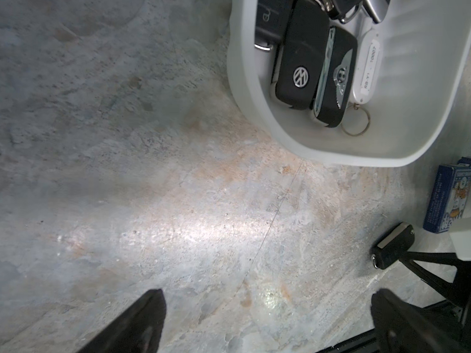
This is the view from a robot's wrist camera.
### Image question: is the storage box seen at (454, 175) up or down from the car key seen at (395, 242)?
Up.

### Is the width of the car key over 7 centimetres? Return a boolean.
False

